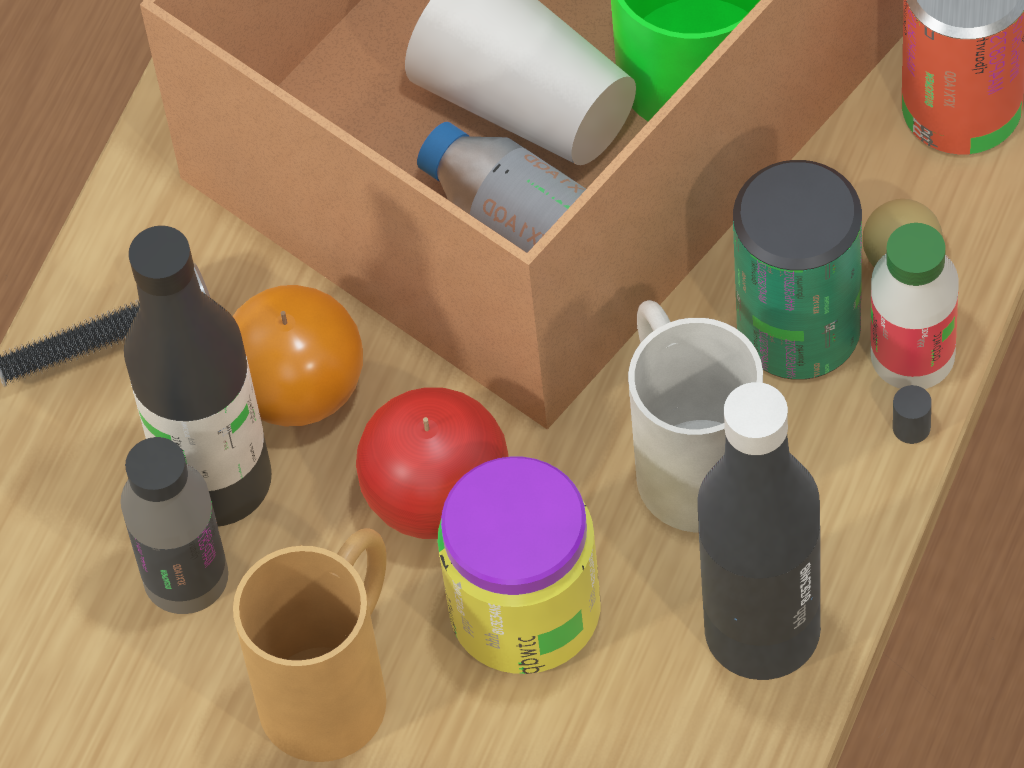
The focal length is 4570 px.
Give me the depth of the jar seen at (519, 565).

2.26m

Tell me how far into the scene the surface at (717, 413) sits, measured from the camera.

2.40m

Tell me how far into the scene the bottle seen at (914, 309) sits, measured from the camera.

2.35m

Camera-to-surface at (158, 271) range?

2.21m

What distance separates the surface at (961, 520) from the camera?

3.27m

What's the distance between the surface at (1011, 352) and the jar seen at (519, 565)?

1.14m

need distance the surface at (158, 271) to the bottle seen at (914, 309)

0.40m

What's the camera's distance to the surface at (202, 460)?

2.34m

